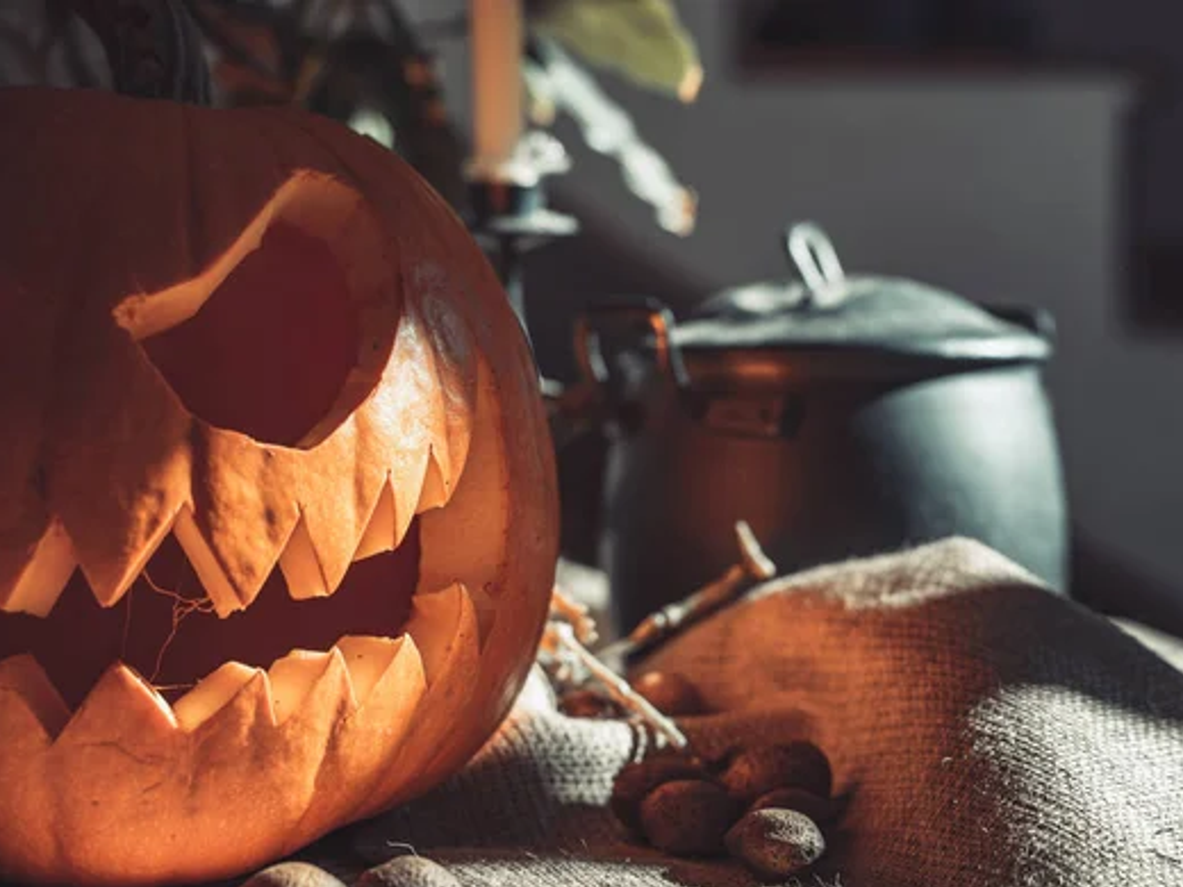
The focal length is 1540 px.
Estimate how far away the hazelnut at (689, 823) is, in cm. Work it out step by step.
Endpoints: (637, 814), (738, 814)
Physical size ≈ 5.0 cm
Size in pixels = 738 - 637 = 101 px
Depth = focal length · physical size / size in pixels = 1540 · 5.0 / 101 = 76.2 cm
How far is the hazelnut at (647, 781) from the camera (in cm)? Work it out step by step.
Endpoints: (617, 818), (695, 755)
Physical size ≈ 5.2 cm
Size in pixels = √((695 - 617)² + (818 - 755)²) = 100 px
Depth = focal length · physical size / size in pixels = 1540 · 5.2 / 100 = 80.1 cm
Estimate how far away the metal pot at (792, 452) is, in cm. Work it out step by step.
Endpoints: (590, 414), (1053, 414)
Physical size ≈ 32.9 cm
Size in pixels = 1053 - 590 = 463 px
Depth = focal length · physical size / size in pixels = 1540 · 32.9 / 463 = 109.4 cm
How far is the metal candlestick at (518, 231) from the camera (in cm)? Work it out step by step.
Endpoints: (505, 162), (528, 336)
Physical size ≈ 12.2 cm
Size in pixels = √((528 - 505)² + (336 - 162)²) = 176 px
Depth = focal length · physical size / size in pixels = 1540 · 12.2 / 176 = 106.8 cm
